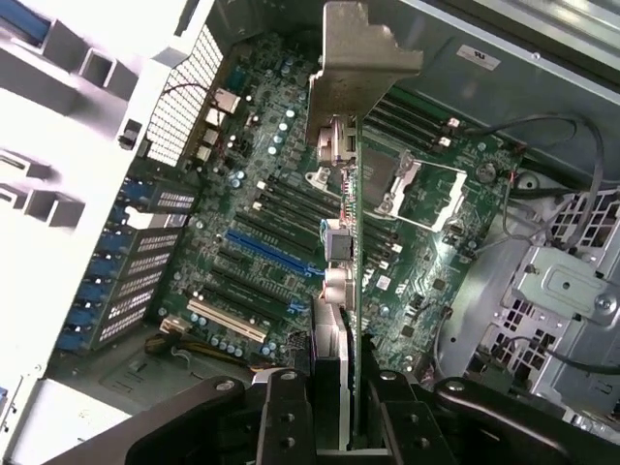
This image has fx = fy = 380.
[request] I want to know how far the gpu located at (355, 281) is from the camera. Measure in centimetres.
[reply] 13.4 cm
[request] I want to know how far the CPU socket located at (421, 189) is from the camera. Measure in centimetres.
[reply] 38.9 cm
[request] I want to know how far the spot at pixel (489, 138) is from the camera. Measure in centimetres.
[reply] 38.6 cm
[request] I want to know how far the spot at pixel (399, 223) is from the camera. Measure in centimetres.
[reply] 39.0 cm
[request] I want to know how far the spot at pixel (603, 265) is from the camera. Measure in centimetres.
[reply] 31.8 cm
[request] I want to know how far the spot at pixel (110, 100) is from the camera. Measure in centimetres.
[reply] 40.3 cm
